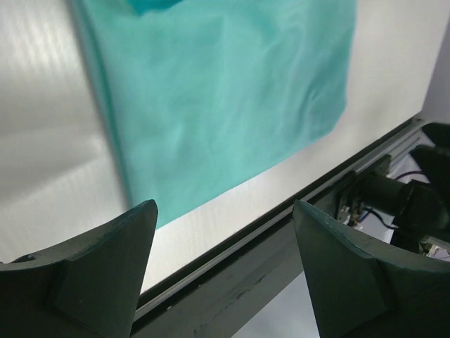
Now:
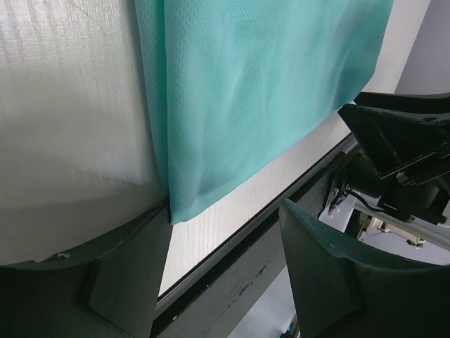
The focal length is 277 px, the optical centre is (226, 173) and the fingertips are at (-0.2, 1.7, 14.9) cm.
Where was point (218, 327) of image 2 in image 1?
[218, 325]
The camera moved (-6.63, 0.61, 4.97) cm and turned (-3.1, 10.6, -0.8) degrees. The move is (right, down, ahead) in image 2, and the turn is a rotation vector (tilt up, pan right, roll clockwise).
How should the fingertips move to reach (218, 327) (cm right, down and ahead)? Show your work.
Match in image 1: (218, 325)
Lens distortion: small
With the camera's turn undone = (218, 325) rotated by (3.1, -10.6, 0.8) degrees = (165, 309)
Disparity in x = 165 - 218 = -53 px
Pixels from centre = 165 - 226 = -61 px
Depth = (focal length × move right - pixels from centre × move ahead) / disparity = (277 × (-6.63) - (-61) × 4.97) / (-53) = (-1836.51 - (-303.17)) / (-53) = -1533.34 / (-53) = 28.9 cm
Right of the camera = (x - centre x) × depth / focal length = (218 - 226) × 28.9 / 277 = -0.8 cm
Down from the camera = (y - centre y) × depth / focal length = (327 - 173) × 28.9 / 277 = 16.1 cm
Offset = (right, down, depth) - fingertips = (-0.8, 16.1, 28.9) - (-0.2, 1.7, 14.9) = (-0.6, 14.4, 14.0) cm
Is that point where the fingertips would close? no
